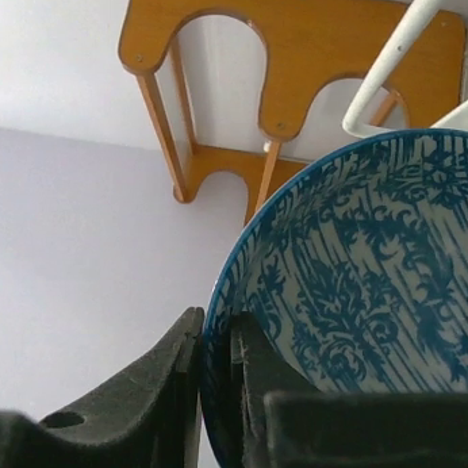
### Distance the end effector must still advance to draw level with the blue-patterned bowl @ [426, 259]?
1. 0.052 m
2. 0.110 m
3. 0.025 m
3. 0.025 m

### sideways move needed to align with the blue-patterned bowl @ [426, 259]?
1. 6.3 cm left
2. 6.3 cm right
2. 6.3 cm right

